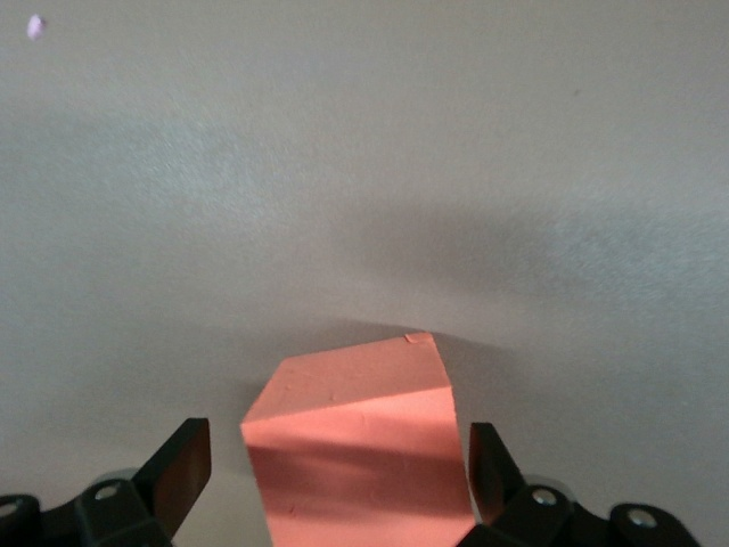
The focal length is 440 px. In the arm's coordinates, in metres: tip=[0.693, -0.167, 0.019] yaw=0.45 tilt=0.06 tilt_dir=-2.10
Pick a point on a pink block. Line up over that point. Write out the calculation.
Pink block: pixel (350, 430)
Where the gripper would land: (340, 445)
Gap right in the image ≈ 0.008 m
Gap up in the image ≈ 0.023 m
Image right, in the arm's axes = (cos(yaw), sin(yaw)) = (cos(0.45), sin(0.45)) = (0.900, 0.435)
Image up, in the arm's axes = (-sin(yaw), cos(yaw)) = (-0.435, 0.900)
Move = gap right · image right + gap up · image up = 0.008 · (0.900, 0.435) + 0.023 · (-0.435, 0.900) = (-0.003, 0.024) m
Target = tip + move = (0.693, -0.167) + (-0.003, 0.024) = (0.690, -0.143) m
Distance to move = √((-0.003)² + 0.024²) = 0.024 m
Lined up already (within 0.02 m)? 0.024 ≥ 0.02, so no
